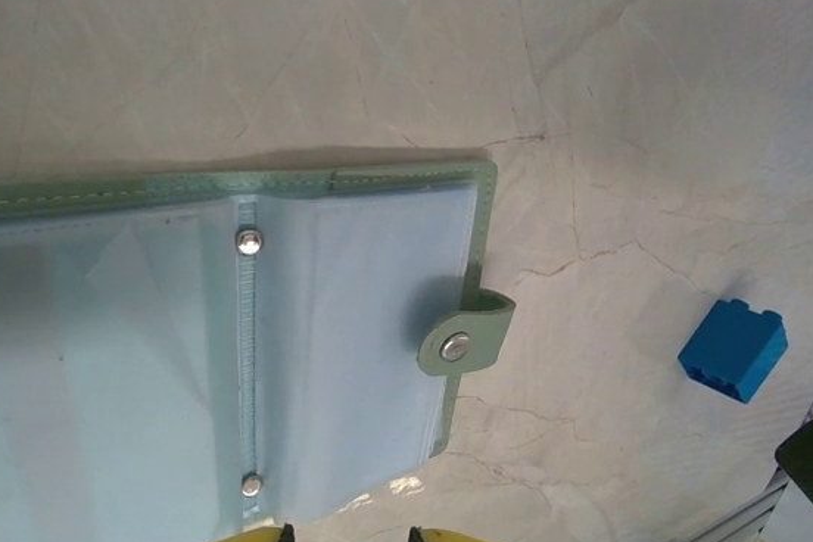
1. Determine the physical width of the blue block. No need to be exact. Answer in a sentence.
The blue block is roughly 0.04 m across.
